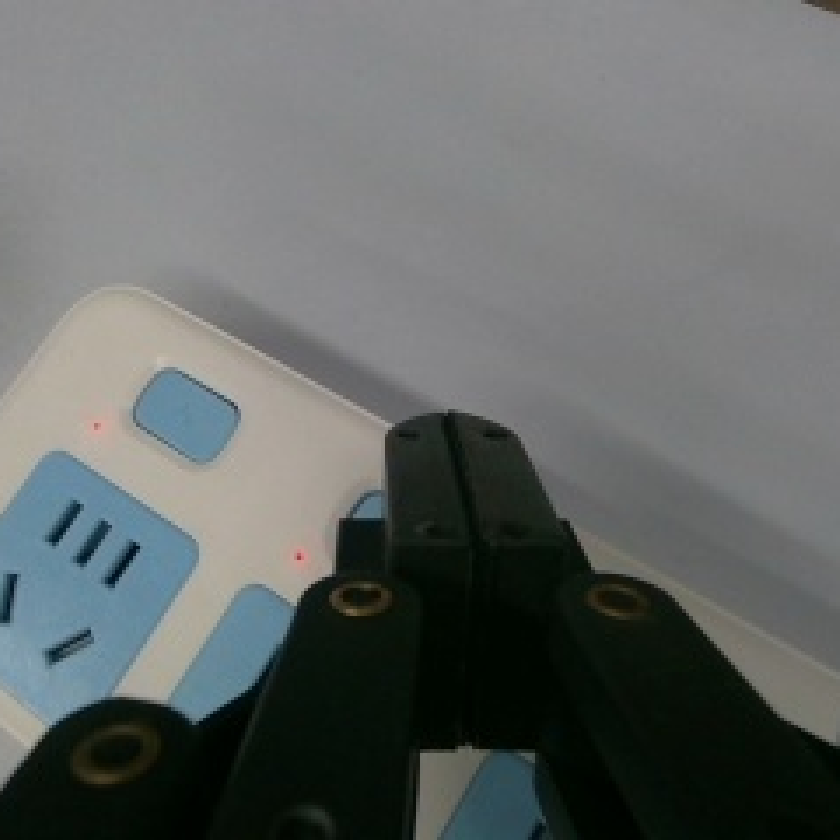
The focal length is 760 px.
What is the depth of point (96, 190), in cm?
17.7
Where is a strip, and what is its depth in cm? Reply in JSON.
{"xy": [61, 544], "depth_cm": 12.0}
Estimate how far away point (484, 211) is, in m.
0.159
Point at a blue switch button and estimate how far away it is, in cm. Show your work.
Pixel: (183, 411)
Edge pixels: (169, 443), (204, 387)
Apparent size = sqrt((204 - 169)^2 + (443 - 387)^2) = 66 px
Physical size: about 1.1 cm
Distance = focal length * physical size / apparent size = 760 * 1.1 / 66 = 12.7 cm
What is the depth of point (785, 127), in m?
0.154
